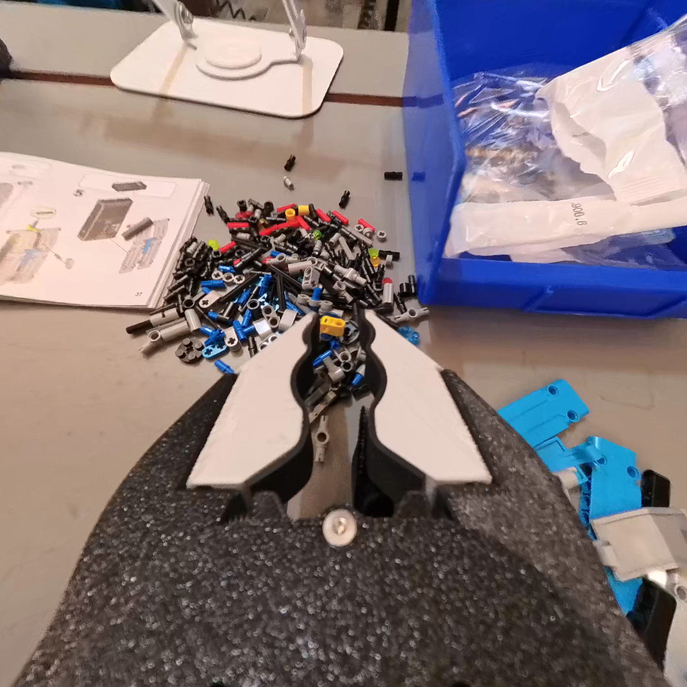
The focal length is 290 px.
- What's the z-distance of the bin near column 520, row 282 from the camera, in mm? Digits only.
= 152
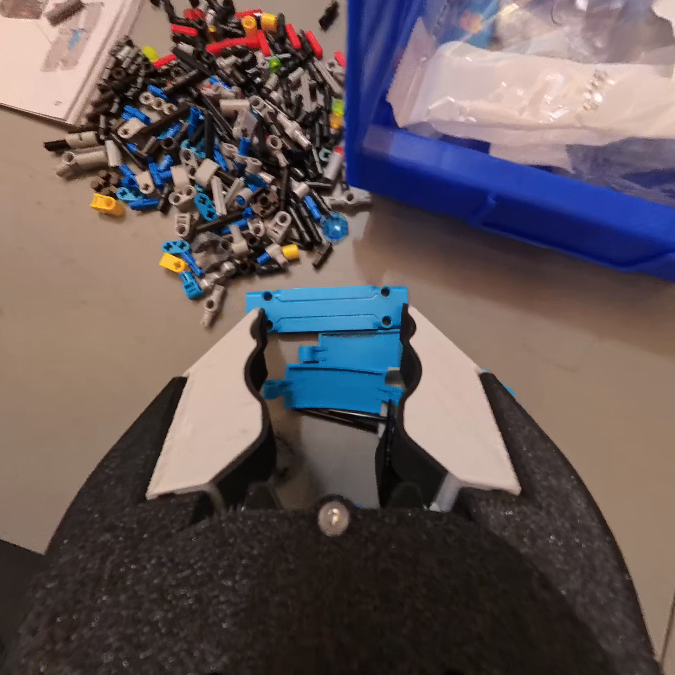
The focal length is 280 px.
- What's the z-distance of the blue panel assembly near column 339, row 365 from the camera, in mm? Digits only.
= 151
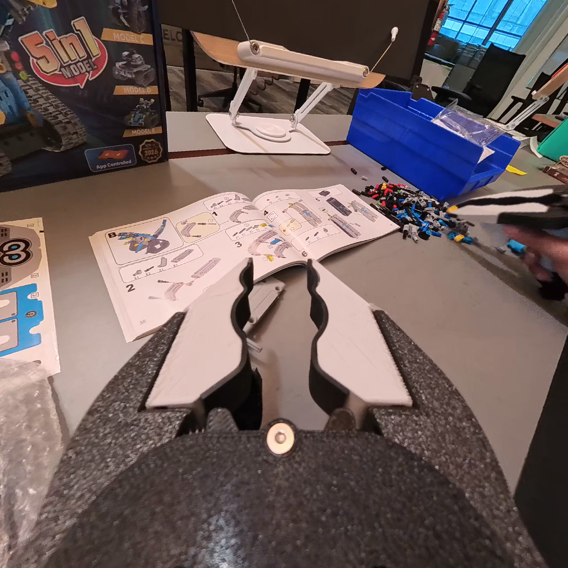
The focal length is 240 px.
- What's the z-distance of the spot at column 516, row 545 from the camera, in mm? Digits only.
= 41
